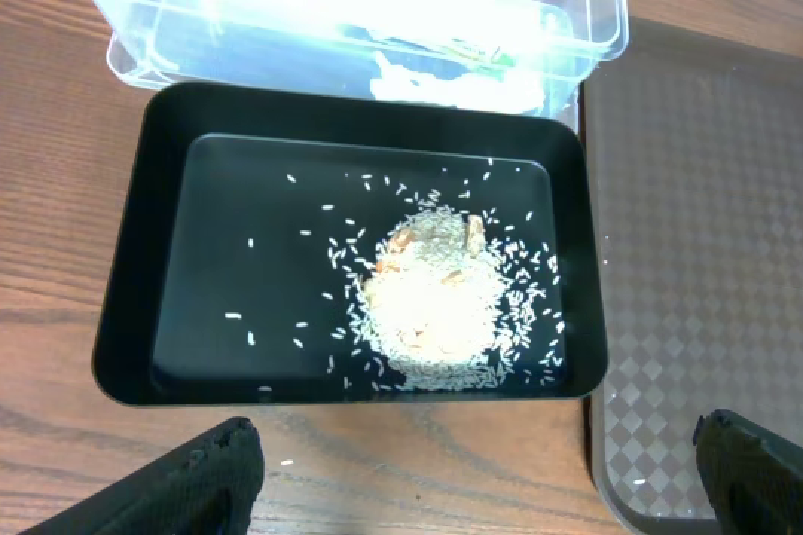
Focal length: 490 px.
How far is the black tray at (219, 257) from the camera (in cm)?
28.1
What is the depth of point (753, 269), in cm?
37.8
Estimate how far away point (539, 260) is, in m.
0.340
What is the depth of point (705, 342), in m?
0.348
